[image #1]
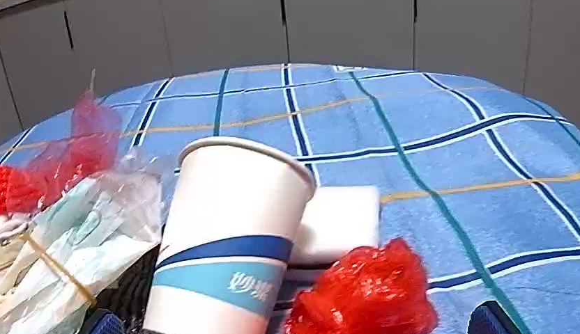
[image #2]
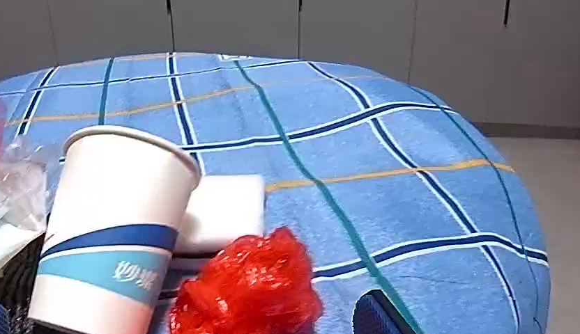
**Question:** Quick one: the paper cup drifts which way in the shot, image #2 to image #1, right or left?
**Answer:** right

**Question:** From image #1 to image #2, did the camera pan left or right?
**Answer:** right

